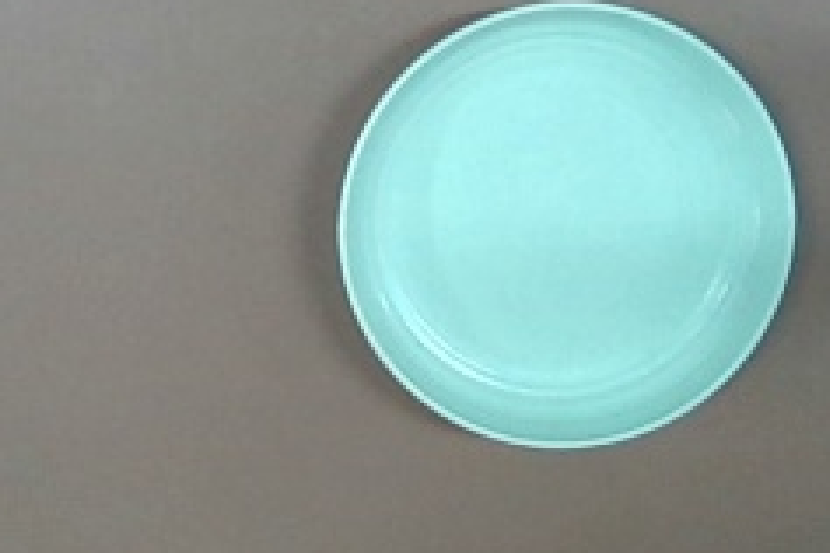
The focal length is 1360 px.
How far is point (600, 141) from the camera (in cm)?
61.0
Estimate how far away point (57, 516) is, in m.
0.645
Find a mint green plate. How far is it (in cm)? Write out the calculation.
Pixel: (572, 183)
Edge pixels: (341, 224), (793, 224)
Apparent span = 793 - 341 = 452 px
Actual span ≈ 19.7 cm
Depth = focal length · actual span / apparent span = 1360 · 19.7 / 452 = 59.3 cm
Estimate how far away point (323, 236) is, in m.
0.623
